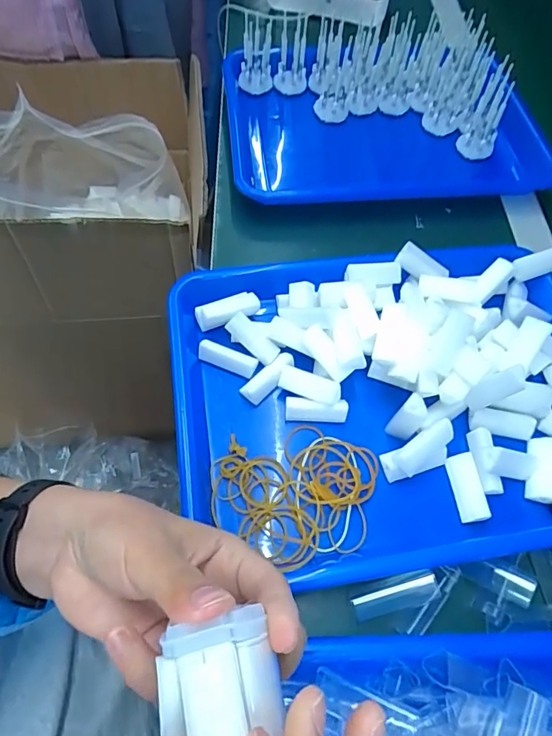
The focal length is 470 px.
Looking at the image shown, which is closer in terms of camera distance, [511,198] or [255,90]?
[511,198]

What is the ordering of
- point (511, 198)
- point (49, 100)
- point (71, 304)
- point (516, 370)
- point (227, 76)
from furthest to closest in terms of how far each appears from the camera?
point (49, 100)
point (71, 304)
point (227, 76)
point (511, 198)
point (516, 370)

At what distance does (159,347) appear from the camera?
726 millimetres

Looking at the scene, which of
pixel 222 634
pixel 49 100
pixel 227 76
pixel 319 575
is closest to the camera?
pixel 222 634

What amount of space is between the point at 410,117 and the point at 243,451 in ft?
1.465

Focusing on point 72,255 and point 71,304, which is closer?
point 72,255

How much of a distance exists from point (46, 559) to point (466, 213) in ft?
1.550

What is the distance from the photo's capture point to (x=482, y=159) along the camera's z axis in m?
0.516

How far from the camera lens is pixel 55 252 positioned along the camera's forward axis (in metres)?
0.542

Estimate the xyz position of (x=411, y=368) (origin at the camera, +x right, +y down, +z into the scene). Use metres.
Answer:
(0.098, 0.000, 0.340)

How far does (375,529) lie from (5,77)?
2.530 ft

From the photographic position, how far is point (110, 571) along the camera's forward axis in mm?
204

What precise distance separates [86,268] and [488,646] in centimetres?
53.8

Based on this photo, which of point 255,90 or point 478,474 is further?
point 255,90

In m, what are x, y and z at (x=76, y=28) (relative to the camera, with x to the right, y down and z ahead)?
(-0.255, -0.434, 0.603)

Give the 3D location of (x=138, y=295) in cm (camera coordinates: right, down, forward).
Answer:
(-18.0, -9.5, 61.6)

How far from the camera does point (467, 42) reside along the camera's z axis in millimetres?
514

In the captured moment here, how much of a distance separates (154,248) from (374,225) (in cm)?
25.5

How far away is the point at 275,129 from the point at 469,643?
55.4 cm

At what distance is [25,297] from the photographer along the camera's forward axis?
1.954ft

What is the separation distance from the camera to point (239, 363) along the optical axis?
0.366 metres

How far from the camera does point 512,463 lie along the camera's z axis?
1.071 feet

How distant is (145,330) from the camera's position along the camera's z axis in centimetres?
68.2
